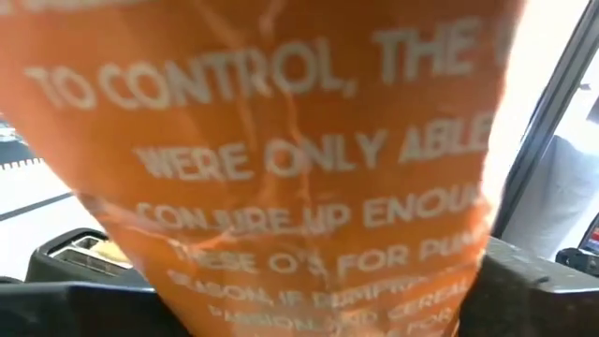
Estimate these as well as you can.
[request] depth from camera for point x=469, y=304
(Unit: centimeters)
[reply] 7.2 centimeters
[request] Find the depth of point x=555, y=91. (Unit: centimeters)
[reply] 49.8 centimeters
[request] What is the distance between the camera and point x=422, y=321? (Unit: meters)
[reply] 0.066 meters
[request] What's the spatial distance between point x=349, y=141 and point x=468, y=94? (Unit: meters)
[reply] 0.019 meters
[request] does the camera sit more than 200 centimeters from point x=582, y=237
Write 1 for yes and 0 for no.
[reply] 1
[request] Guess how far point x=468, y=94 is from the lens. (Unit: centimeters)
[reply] 4.4 centimeters
